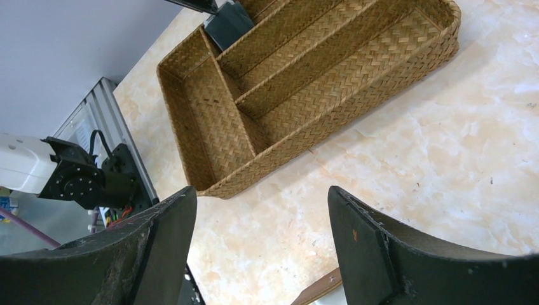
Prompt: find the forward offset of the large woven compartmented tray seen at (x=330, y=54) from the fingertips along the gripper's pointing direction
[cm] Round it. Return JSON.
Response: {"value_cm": 24}

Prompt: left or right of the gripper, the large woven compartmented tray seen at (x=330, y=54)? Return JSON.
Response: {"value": "right"}

